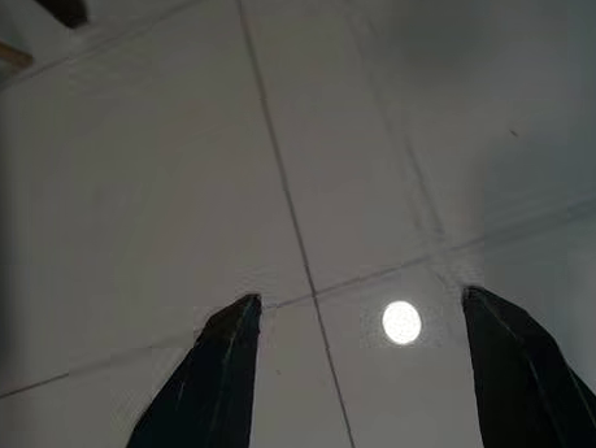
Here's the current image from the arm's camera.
> Range to pixel [564, 221] in millimetres?
644
> What's the distance from my viewpoint to pixel [24, 46] in millimetres?
964
> Pixel [513, 7] is how far from the camera in millimetres?
786
> Say the depth of pixel [34, 370]. Give it in millimetres.
797
> How far is pixel [594, 49] from me, looking through this camera in millimetres?
756
> How far is pixel [539, 213] away from pixel [513, 7] in millimetres?
338
> Which of pixel [539, 213] and pixel [107, 33] is at the front, depth-wise?
pixel [539, 213]
